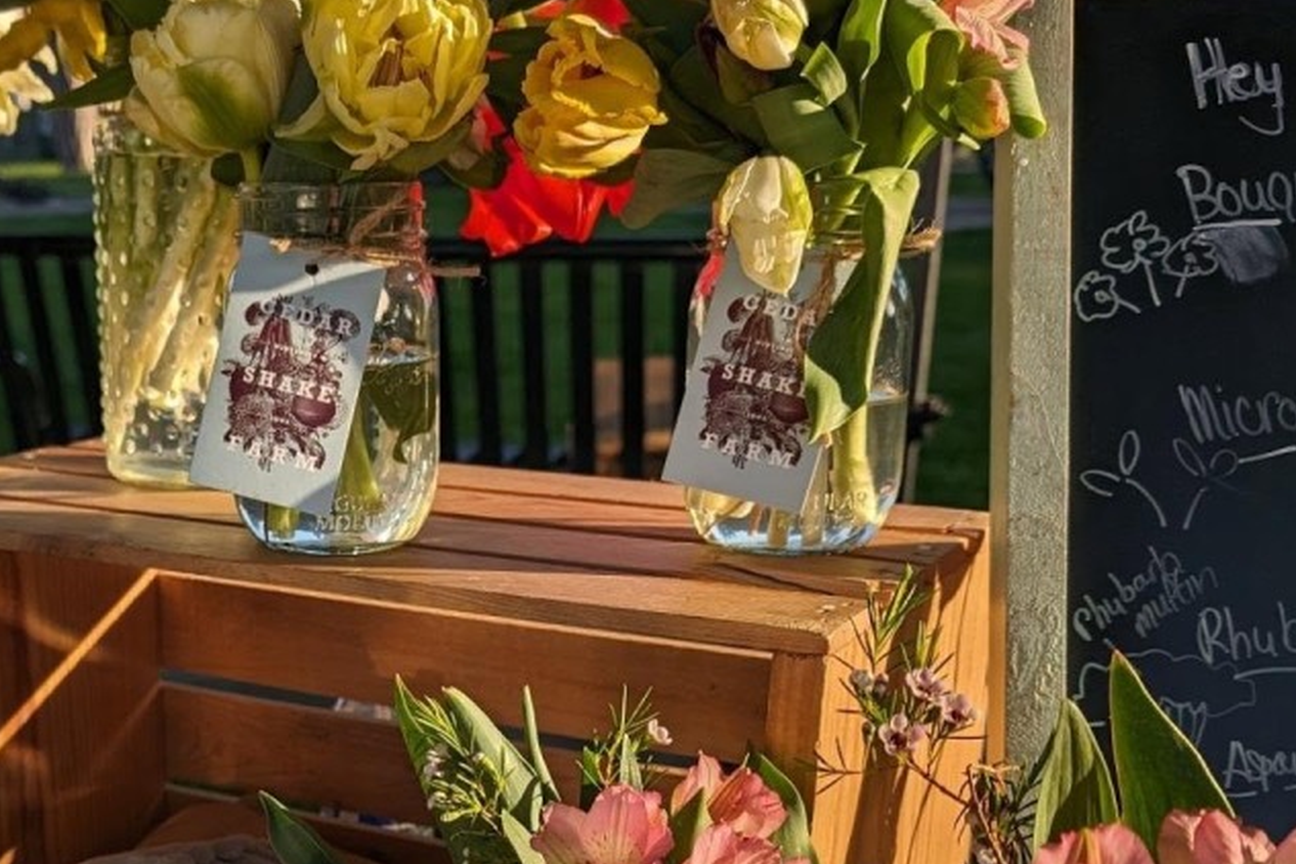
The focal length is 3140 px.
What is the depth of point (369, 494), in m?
1.172
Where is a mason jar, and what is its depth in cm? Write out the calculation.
Position in the image: (392, 371)
Opposite edges: (359, 183), (367, 551)
Apparent size = sqrt((367 - 359)^2 + (551 - 183)^2) = 368 px
Real size ≈ 13.7 cm
Depth = focal length * real size / apparent size = 3140 * 13.7 / 368 = 116.9 cm
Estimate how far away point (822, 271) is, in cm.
108.4
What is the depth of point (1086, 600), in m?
1.170
